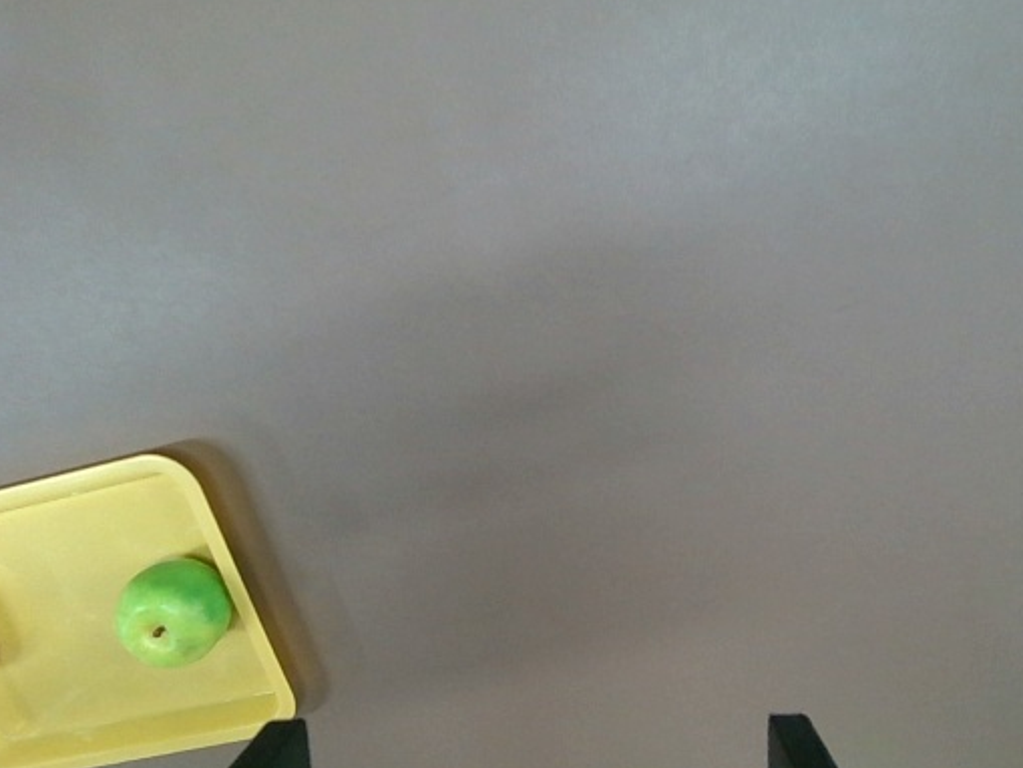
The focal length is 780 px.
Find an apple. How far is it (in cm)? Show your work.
Position in the image: (175, 610)
Endpoints: (148, 567), (197, 659)
Size in the image = √((197 - 148)² + (659 - 567)²) = 104 px
Actual size ≈ 8.1 cm
Distance = focal length · actual size / size in the image = 780 · 8.1 / 104 = 60.8 cm
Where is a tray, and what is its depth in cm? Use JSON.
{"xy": [55, 553], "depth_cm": 65.2}
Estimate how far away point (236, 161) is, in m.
0.54
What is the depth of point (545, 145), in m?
0.52
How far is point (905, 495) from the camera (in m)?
0.59
